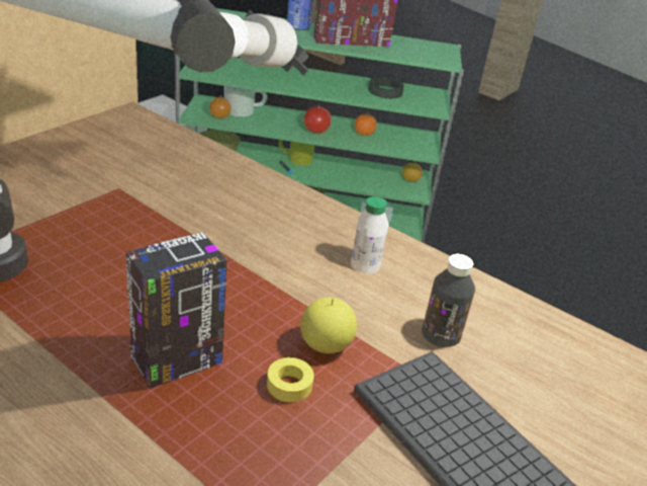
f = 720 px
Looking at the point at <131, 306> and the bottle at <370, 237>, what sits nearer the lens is the point at <131, 306>.
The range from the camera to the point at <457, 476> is 78.8 centimetres.
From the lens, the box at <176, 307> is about 81.7 centimetres away.
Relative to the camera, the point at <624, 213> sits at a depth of 272.7 centimetres.
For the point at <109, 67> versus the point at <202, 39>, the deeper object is the point at <109, 67>.
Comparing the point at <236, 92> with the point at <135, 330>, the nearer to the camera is the point at <135, 330>.
